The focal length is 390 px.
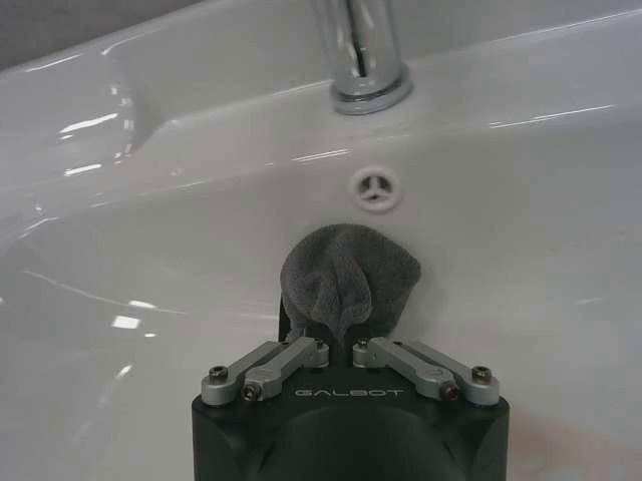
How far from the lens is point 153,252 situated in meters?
0.262

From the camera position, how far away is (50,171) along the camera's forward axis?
11.93 inches

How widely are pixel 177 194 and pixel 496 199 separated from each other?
0.185 metres

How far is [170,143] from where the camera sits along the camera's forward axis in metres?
0.288

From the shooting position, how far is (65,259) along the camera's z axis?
261 mm

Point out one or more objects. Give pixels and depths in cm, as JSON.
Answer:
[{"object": "bunched towel", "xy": [346, 280], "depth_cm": 19.3}]

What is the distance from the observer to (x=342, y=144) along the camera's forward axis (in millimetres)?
214

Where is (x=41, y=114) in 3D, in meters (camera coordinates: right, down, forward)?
(-0.221, -0.105, 0.312)

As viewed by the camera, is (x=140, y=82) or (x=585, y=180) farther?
(x=140, y=82)

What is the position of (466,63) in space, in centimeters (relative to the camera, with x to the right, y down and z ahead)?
(9.2, -11.0, 23.5)

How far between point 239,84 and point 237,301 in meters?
0.156

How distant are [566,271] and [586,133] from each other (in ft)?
0.249

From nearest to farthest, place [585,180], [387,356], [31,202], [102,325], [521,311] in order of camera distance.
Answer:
[387,356], [585,180], [521,311], [102,325], [31,202]

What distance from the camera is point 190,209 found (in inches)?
9.63

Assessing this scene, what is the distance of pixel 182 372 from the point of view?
0.836 ft

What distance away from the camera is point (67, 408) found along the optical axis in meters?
0.259

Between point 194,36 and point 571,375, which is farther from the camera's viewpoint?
point 194,36

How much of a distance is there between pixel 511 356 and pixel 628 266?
7.6 centimetres
